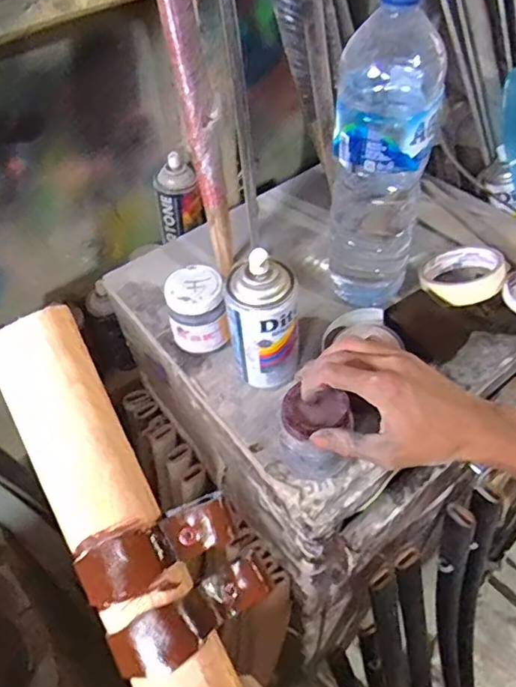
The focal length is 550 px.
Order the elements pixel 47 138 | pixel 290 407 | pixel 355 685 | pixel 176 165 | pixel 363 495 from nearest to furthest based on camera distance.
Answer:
1. pixel 290 407
2. pixel 363 495
3. pixel 47 138
4. pixel 176 165
5. pixel 355 685

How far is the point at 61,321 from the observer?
238 millimetres

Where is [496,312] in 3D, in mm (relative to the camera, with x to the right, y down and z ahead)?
(252, -33, 576)

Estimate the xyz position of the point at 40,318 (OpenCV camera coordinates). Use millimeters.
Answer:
(-93, -11, 234)

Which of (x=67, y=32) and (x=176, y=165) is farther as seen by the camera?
(x=176, y=165)

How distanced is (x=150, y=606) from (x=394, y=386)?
0.786 feet

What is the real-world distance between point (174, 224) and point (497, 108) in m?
0.468

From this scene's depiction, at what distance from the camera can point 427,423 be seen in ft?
1.306

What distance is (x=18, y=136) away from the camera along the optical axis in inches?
25.32

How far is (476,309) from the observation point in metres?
0.579

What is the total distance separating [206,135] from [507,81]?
443 millimetres

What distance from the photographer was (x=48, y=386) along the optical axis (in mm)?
233

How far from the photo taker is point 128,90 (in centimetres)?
69.0

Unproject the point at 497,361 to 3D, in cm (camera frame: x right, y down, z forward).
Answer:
(24.9, 1.9, 56.7)

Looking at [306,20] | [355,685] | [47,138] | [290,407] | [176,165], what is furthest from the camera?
[355,685]

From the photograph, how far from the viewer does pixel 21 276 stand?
79.2 centimetres

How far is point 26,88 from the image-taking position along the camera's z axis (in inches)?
24.07

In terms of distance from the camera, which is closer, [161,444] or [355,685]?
[161,444]

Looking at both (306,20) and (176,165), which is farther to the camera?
(176,165)

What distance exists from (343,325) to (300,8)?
0.325 m

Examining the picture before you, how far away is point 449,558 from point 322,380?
510mm

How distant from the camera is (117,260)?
0.862 metres

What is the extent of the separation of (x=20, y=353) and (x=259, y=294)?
0.250m
